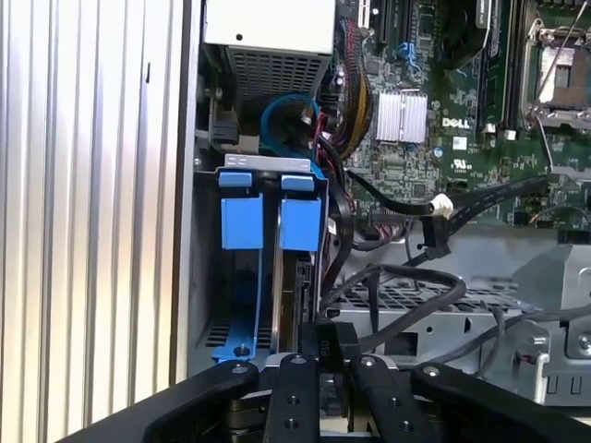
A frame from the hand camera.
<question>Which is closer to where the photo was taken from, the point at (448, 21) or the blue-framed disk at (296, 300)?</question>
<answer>blue-framed disk at (296, 300)</answer>
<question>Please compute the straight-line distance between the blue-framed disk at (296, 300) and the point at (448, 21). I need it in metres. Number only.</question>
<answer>0.259</answer>
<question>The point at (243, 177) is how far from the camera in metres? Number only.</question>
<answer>0.182</answer>
